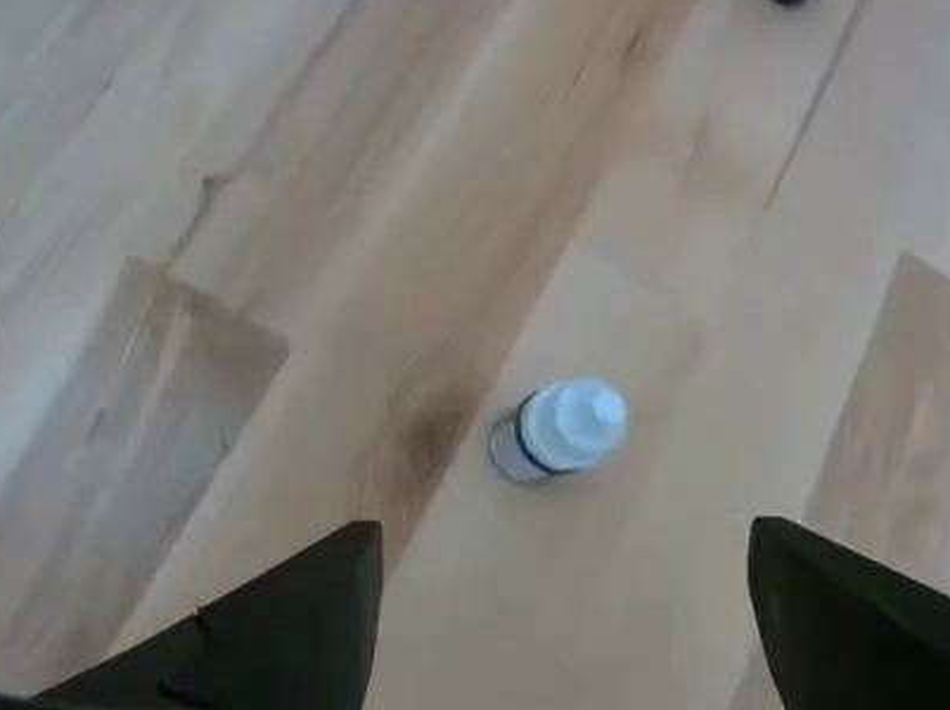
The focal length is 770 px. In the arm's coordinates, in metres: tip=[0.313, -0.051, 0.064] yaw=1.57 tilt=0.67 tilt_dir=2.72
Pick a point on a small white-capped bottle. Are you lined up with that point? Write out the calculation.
Small white-capped bottle: at (560, 434)
Where the gripper would land if it went straight down: (451, 585)
Gap right in the picture ≈ 0.011 m
Gap up in the picture ≈ 0.026 m
Picture right, in the arm's axes = (cos(yaw), sin(yaw)) = (cos(1.57), sin(1.57)) = (0.001, 1.000)
Picture up, in the arm's axes = (-sin(yaw), cos(yaw)) = (-1.000, 0.001)
Move = gap right × picture right + gap up × picture up = 0.011 × (0.001, 1.000) + 0.026 × (-1.000, 0.001) = (-0.026, 0.011) m
Goal = tip + move = (0.313, -0.051) + (-0.026, 0.011) = (0.287, -0.040) m
Distance to move = √((-0.026)² + 0.011²) = 0.028 m
Lined up (within 0.02 m)? 0.028 ≥ 0.02, so no
